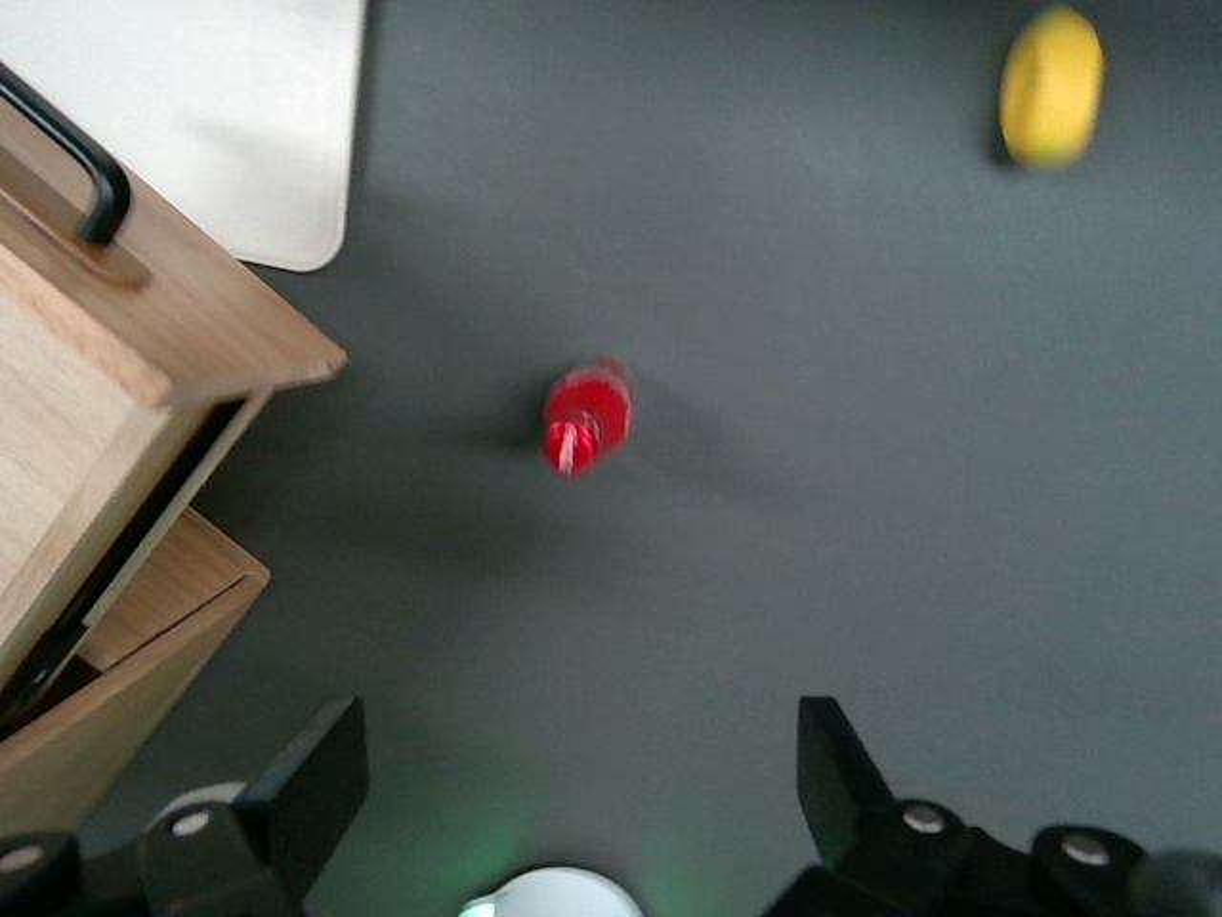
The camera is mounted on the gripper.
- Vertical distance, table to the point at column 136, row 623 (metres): 0.12
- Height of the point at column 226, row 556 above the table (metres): 0.02
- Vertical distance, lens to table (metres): 0.56
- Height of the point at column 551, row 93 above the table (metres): 0.00
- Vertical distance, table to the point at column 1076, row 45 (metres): 0.07
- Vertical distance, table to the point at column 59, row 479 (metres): 0.26
